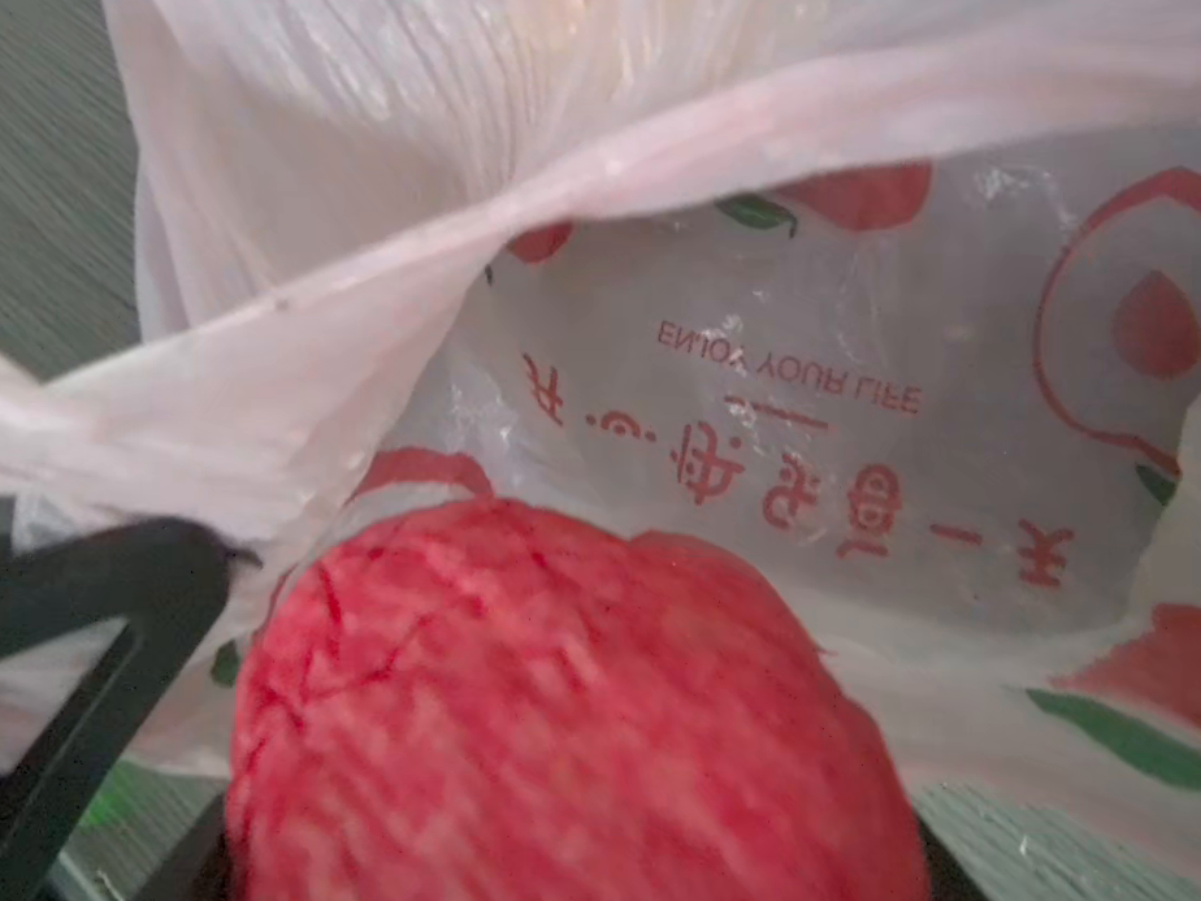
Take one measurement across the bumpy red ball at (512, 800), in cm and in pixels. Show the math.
Real size ≈ 5.9 cm
Edges: (228, 800), (906, 800)
Apparent size = 906 - 228 = 678 px
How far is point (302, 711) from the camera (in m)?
0.08
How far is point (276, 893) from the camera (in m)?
0.07
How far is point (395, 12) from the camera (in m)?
0.14
